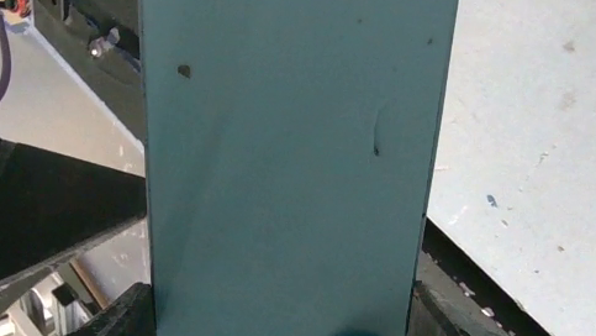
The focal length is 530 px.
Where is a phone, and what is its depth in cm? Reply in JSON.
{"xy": [300, 16], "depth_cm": 11.4}
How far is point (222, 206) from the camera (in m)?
0.131
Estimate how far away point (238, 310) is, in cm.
14.2
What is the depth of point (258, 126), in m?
0.124
